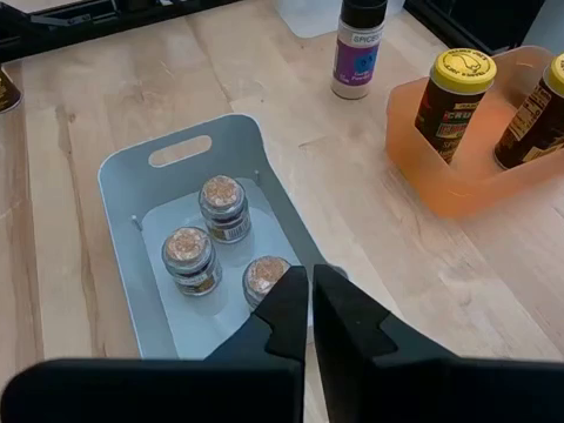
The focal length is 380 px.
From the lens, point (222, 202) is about 12.0 in away.
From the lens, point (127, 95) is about 18.3 in away.
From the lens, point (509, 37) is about 69.8 in away.
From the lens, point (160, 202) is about 14.5 in away.
